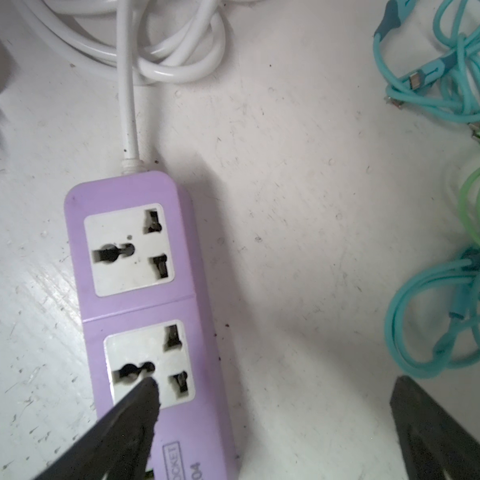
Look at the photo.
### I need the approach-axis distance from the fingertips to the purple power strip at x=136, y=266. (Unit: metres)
0.040

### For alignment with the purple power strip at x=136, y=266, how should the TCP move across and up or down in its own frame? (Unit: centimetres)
left 6.1; up 2.2

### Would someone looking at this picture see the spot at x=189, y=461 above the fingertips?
no

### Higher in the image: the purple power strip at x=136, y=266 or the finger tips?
the purple power strip at x=136, y=266

